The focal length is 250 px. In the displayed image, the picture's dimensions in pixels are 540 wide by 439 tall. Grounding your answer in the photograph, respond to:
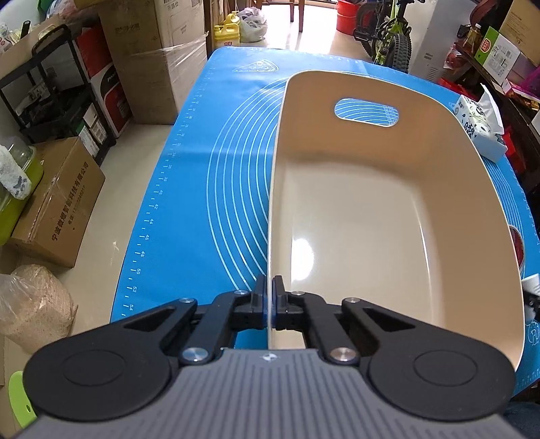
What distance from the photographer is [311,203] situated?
280mm

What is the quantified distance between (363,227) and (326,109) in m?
0.137

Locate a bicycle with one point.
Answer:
(392, 34)

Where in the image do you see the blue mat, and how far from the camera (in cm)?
(203, 169), 29.8 cm

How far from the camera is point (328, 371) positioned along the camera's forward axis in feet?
0.170

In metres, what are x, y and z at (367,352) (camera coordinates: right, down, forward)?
(0.031, 0.041, 0.067)

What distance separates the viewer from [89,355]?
4.8 centimetres

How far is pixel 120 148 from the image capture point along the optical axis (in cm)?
91.0

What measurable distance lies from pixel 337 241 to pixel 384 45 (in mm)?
865

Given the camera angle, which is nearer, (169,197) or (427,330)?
(427,330)

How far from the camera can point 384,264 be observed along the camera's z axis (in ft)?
0.815

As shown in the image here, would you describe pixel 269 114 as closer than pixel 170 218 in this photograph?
No

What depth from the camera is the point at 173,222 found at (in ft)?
0.863

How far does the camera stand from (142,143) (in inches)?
36.39

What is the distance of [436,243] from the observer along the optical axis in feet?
0.817

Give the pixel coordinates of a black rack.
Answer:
(51, 88)

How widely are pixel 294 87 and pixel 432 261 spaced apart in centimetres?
24.3

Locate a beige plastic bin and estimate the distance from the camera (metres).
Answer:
[371,216], 0.276 metres

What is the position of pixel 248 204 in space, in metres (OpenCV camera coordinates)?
(-0.024, -0.019, 0.278)

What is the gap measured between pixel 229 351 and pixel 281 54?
55.9 centimetres

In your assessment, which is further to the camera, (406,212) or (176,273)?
(406,212)
